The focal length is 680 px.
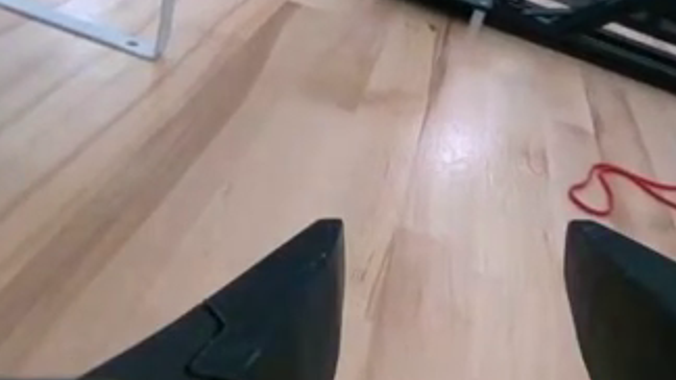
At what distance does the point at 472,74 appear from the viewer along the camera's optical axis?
55.7cm

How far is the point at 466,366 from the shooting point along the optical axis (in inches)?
11.65

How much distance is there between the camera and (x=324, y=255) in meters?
0.093

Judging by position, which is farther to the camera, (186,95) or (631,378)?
(186,95)

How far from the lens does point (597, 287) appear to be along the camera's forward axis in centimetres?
9.1

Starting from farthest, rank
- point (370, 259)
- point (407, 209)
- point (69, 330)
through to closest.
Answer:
point (407, 209), point (370, 259), point (69, 330)

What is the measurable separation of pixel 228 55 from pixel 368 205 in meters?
0.166

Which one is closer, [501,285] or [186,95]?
[501,285]

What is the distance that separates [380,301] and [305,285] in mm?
236

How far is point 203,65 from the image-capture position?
445 millimetres

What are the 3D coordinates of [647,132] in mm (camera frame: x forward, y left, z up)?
(561, -269, 49)

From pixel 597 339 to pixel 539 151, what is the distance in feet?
1.324

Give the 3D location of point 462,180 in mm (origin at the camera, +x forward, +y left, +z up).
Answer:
(417, -78, 6)

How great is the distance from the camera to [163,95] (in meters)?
0.405

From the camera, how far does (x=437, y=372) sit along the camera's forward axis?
29.0cm

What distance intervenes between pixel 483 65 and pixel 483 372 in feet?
1.127

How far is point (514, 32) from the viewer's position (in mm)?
664

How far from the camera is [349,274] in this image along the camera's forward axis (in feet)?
1.061

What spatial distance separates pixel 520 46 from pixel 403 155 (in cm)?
28.7

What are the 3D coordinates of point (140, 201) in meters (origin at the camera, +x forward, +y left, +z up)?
(0.327, 0.091, -0.005)

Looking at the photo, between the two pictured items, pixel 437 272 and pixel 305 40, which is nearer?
pixel 437 272

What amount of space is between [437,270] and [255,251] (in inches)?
3.60

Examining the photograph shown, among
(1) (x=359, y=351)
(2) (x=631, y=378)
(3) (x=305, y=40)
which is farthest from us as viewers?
(3) (x=305, y=40)
